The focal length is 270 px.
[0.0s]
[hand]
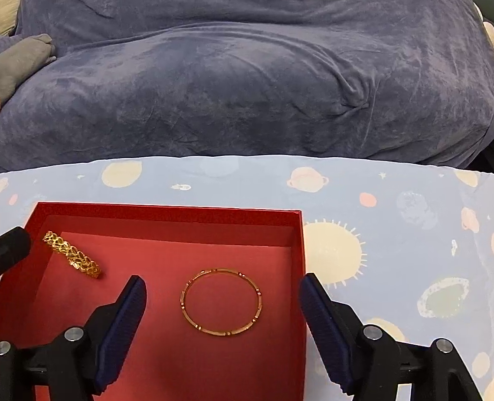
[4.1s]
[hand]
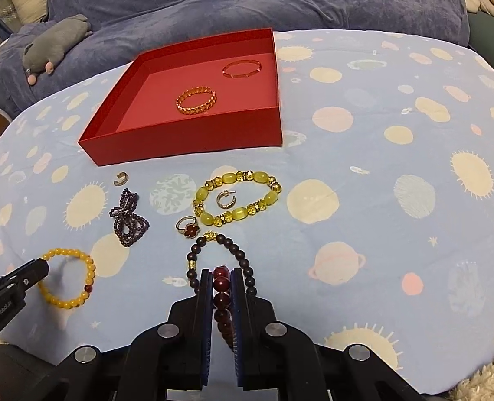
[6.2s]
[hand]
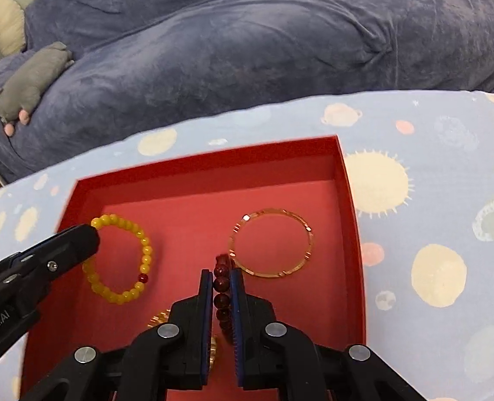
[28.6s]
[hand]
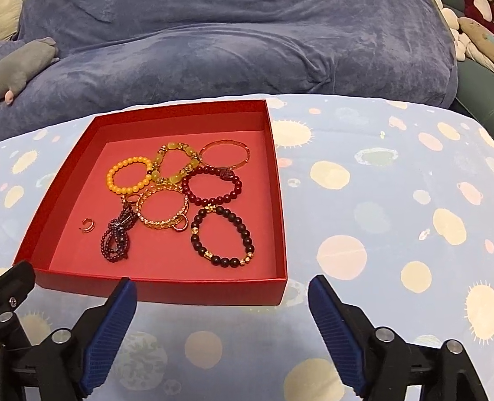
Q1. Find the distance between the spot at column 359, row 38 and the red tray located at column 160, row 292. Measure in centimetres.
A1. about 103.5 cm

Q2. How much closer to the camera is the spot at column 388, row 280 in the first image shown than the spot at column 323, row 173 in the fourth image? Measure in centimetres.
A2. 10.2 cm

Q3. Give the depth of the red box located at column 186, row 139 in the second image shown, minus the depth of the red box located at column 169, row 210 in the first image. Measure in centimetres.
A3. 7.9 cm

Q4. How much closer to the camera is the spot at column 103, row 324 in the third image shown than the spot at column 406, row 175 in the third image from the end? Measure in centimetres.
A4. 4.2 cm

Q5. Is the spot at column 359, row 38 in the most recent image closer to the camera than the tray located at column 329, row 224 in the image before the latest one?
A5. no

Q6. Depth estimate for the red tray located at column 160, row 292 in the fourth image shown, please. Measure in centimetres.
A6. about 18.2 cm

